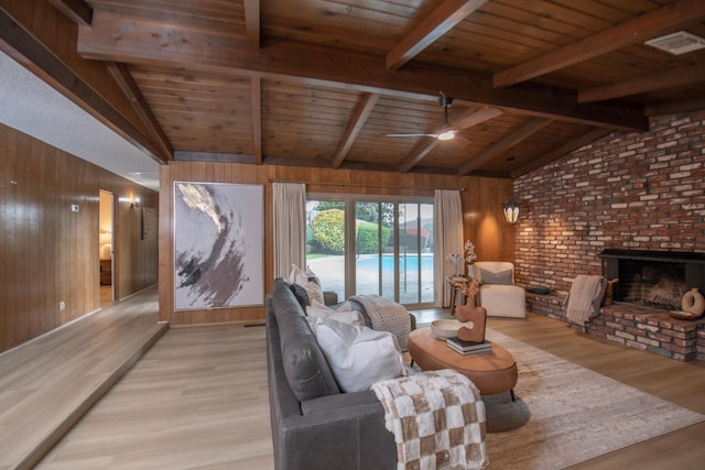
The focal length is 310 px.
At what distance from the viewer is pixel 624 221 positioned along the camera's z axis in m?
4.60

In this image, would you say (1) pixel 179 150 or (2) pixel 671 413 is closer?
(2) pixel 671 413

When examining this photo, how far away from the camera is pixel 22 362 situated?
3.17 meters

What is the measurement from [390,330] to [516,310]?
111 inches

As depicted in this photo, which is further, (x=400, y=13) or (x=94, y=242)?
(x=94, y=242)

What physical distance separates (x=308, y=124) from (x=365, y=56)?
1.49m

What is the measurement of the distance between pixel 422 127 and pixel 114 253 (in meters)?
6.23

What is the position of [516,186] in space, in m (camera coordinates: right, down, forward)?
(3.41, -1.01, 6.49)

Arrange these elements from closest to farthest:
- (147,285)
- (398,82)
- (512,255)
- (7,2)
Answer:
1. (7,2)
2. (398,82)
3. (512,255)
4. (147,285)

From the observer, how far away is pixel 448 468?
1344 mm

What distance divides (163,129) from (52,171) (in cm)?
166

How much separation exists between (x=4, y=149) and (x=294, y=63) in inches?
135

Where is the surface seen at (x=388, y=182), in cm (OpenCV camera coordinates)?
(66, -97, 572)

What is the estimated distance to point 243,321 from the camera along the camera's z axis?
502 cm

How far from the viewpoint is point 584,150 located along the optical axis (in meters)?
5.16

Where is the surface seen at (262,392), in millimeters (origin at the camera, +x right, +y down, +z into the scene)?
(-811, 1422, 2814)

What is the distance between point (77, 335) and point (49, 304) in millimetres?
607

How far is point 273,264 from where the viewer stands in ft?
16.8

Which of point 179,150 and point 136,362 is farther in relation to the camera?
point 179,150

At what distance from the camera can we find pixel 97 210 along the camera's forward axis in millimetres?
5516

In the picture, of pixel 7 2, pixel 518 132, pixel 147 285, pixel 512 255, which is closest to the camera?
pixel 7 2

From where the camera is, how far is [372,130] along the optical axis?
4535mm

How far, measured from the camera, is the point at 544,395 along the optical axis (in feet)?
8.84
